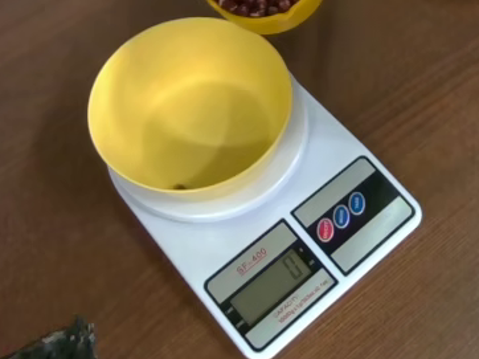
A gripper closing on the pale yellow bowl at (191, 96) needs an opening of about 0.11 metres.
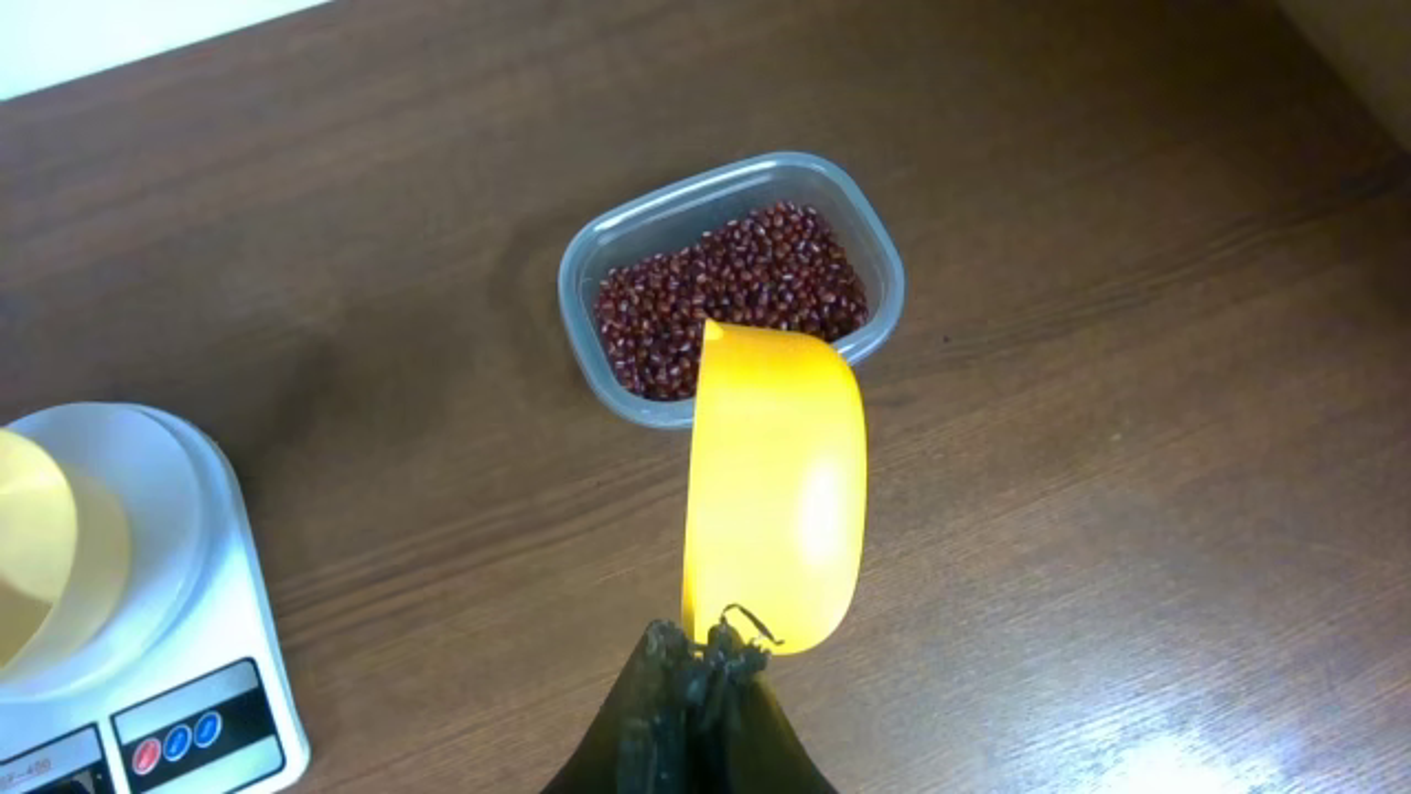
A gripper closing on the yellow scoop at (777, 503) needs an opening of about 0.03 metres.
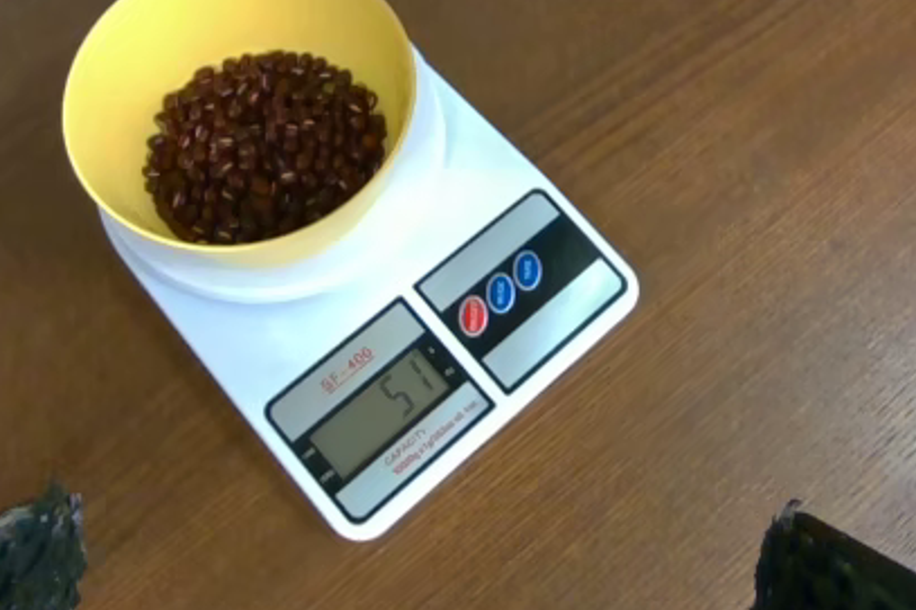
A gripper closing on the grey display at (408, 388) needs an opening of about 0.02 metres.
